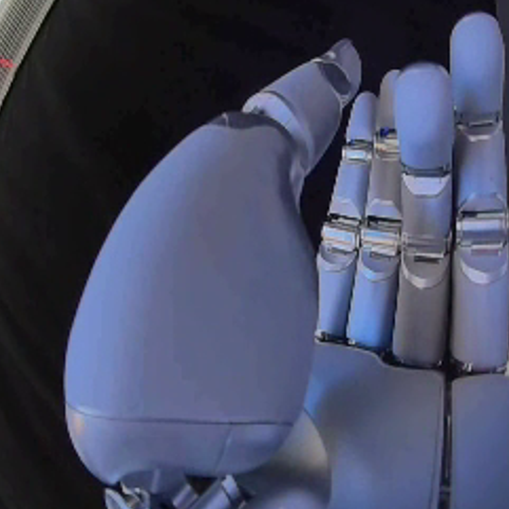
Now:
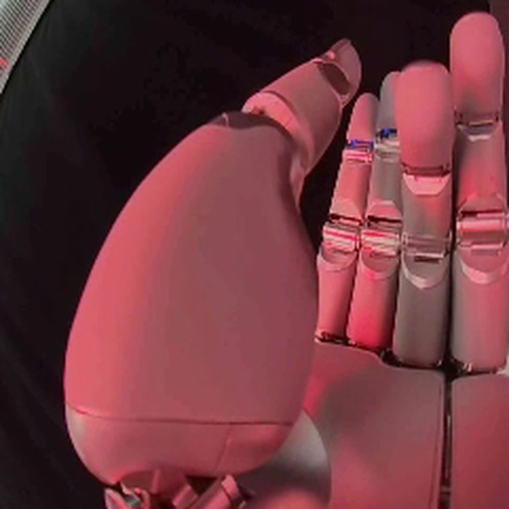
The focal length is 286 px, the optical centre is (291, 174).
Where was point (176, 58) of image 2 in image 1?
[181, 56]
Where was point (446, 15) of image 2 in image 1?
[452, 9]
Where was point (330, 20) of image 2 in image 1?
[335, 16]
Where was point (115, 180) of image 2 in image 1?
[120, 179]
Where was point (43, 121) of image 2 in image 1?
[48, 121]
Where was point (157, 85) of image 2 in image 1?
[162, 84]
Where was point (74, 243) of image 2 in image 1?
[81, 243]
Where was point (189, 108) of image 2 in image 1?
[194, 106]
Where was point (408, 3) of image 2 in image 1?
out of view
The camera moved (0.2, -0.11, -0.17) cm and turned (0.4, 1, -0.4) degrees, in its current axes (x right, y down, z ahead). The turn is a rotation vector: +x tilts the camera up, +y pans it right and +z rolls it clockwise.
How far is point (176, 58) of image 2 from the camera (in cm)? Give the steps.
In image 1: (181, 56)
Lens distortion: too large to triangulate
Depth ≈ 78.3 cm
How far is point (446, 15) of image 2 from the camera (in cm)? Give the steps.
In image 1: (452, 9)
Lens distortion: too large to triangulate
Depth ≈ 70.4 cm
